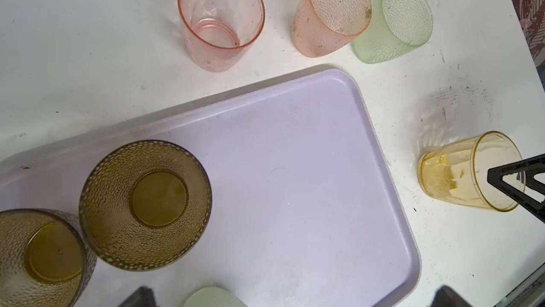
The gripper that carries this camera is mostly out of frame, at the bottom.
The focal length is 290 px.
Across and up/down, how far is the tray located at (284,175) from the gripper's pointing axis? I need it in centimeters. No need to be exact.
1 centimeter left, 9 centimeters down
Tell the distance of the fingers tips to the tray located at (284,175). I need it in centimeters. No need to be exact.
23 centimeters
